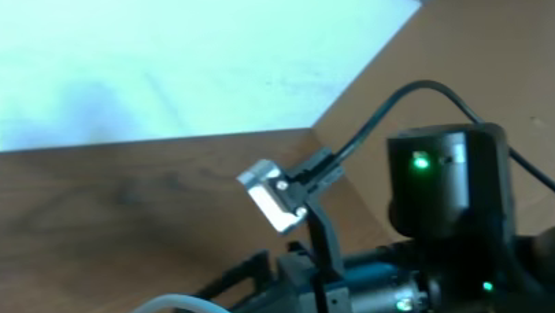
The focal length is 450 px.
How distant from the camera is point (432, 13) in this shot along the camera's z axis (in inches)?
34.51

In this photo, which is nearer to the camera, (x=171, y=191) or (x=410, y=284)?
(x=410, y=284)

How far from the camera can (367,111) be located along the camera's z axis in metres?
0.97

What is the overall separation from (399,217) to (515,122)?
0.64m

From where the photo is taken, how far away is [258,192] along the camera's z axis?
25.1 centimetres

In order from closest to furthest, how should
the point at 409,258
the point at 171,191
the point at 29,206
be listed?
the point at 409,258, the point at 29,206, the point at 171,191

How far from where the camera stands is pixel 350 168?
1.02 m

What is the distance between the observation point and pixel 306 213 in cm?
25.7

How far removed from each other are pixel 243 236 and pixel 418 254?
44.2cm

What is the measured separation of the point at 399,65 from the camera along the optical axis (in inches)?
36.37

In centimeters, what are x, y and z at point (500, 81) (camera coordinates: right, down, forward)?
(39.9, -13.3, 81.1)

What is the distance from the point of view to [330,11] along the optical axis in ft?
2.36

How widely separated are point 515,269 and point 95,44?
1.491 ft

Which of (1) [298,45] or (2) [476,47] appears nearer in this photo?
(1) [298,45]

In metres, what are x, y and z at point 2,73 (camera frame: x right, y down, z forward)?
(-0.279, -0.084, 0.450)

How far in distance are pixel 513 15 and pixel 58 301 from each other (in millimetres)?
825

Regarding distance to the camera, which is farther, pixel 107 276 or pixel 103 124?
pixel 103 124

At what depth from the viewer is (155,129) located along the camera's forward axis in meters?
0.69

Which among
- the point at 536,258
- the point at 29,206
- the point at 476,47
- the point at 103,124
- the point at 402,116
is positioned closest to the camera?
the point at 536,258

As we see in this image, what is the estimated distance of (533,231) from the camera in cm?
80.0

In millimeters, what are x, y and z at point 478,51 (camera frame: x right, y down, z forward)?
(367, -190, 831)

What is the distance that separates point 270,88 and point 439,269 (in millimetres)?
578

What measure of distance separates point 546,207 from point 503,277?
0.64 meters
